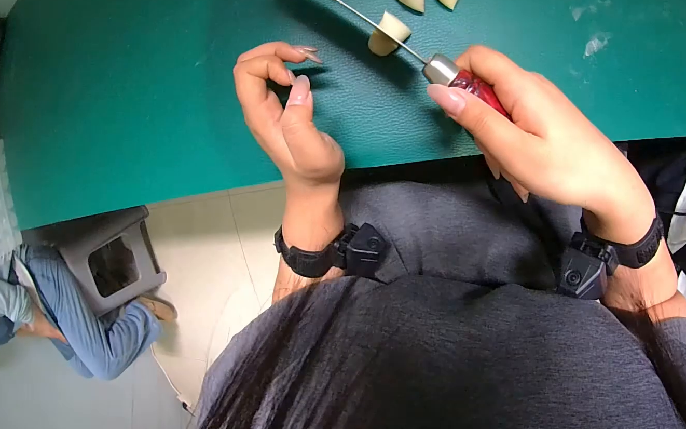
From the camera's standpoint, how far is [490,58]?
154mm

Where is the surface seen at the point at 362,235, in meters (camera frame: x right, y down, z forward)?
(0.017, 0.019, 0.290)

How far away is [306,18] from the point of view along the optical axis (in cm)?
25.3

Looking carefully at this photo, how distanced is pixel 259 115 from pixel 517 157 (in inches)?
6.45

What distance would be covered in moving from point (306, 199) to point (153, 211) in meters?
1.444

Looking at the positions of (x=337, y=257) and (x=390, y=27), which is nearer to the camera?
(x=390, y=27)

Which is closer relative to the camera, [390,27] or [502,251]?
[390,27]

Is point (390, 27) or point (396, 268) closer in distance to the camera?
point (390, 27)

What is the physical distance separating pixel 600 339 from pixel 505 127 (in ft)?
0.495

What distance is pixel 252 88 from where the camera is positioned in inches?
7.70

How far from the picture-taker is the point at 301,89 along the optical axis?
0.192 metres

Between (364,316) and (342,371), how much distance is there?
5.0 centimetres

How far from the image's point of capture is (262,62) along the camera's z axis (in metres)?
0.190

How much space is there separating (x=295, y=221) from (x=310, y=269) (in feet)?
0.177

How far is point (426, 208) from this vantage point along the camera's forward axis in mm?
328

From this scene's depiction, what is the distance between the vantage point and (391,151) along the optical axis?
0.274 metres

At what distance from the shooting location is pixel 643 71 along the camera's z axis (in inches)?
7.57

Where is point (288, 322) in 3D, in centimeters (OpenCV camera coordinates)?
(-4.7, 8.8, 25.1)

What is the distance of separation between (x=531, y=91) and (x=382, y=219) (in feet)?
0.803

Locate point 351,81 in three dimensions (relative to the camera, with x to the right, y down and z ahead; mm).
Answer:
(6, -116, 264)

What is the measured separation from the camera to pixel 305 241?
0.287 meters
